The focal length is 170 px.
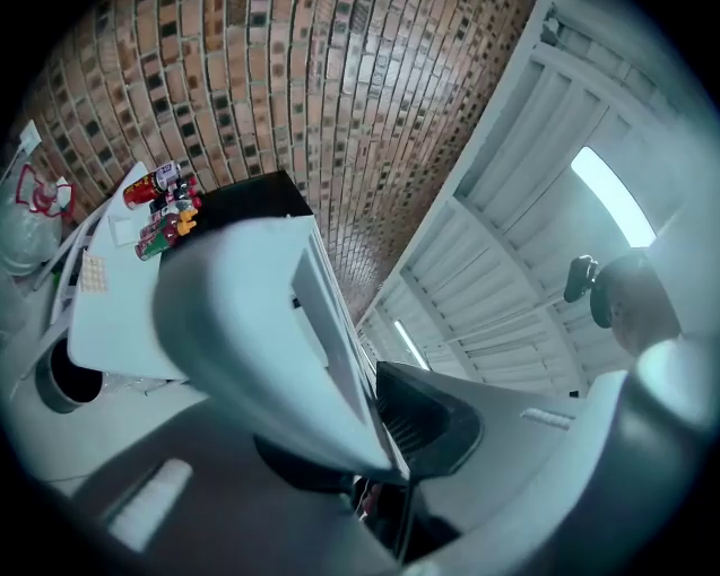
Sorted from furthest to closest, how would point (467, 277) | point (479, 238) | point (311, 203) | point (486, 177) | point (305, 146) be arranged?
point (467, 277) > point (479, 238) > point (486, 177) > point (311, 203) > point (305, 146)

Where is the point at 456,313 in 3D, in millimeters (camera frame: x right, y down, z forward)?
(1418, 382, 2320)

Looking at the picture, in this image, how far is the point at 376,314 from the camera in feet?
13.751

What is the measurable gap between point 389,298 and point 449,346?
167.3 cm

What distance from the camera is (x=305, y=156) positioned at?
57.5 cm

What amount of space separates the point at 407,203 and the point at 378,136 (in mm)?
663

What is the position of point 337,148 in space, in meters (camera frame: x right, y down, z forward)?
(-0.099, -0.601, 0.609)

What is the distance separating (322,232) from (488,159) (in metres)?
1.622

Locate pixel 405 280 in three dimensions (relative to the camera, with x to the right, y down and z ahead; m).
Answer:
(0.755, -0.122, 2.794)

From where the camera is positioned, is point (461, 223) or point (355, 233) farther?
point (461, 223)

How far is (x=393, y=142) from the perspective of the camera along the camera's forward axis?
0.697 m

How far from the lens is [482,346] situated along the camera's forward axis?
209.3 cm

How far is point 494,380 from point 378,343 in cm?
286.9

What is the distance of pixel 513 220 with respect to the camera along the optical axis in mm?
1188

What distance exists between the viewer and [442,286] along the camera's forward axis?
2.356 m

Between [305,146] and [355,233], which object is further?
[355,233]

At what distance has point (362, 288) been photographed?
8.146 ft

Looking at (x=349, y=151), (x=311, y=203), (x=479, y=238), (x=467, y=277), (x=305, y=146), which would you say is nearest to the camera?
(x=305, y=146)

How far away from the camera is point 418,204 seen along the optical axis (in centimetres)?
131.7

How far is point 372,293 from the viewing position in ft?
9.785

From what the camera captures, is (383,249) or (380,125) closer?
(380,125)

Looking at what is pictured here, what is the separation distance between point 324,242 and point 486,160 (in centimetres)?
163.7

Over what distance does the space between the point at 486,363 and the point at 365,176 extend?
284.9 cm
